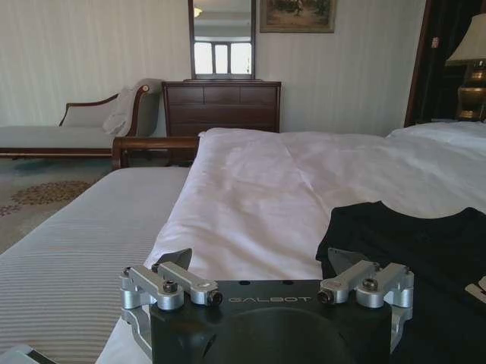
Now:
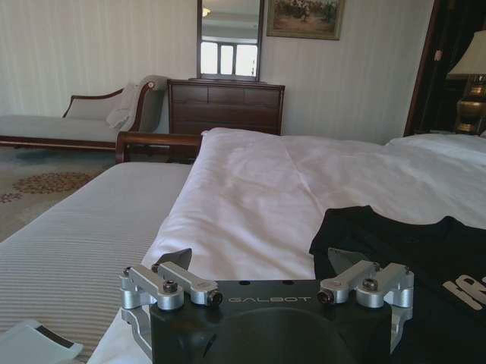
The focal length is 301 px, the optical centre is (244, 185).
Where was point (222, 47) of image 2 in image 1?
[216, 46]
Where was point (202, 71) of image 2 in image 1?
[197, 72]
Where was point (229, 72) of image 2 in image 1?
[224, 71]
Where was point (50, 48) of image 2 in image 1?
[43, 56]
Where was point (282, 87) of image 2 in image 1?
[279, 83]
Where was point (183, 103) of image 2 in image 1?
[179, 105]
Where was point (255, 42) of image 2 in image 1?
[249, 40]
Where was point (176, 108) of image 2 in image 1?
[172, 111]
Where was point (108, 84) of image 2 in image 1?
[103, 90]
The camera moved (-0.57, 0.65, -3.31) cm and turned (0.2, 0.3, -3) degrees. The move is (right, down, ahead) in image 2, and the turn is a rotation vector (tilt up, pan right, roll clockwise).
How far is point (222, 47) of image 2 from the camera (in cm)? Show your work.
Same point in image 1: (216, 46)
Lens distortion: small
Without the rotation = (216, 46) rotated by (-0.2, -0.3, 3) degrees = (222, 46)
Disparity in y = 46 - 47 = -1 px, too small to triangulate
Depth: about 317.0 cm
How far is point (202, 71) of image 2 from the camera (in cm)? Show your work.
Same point in image 1: (197, 72)
Lens distortion: small
Without the rotation = (197, 72) rotated by (-0.2, -0.3, 3) degrees = (201, 71)
Disparity in x = 201 - 202 = -1 px, too small to triangulate
Depth: about 323.6 cm
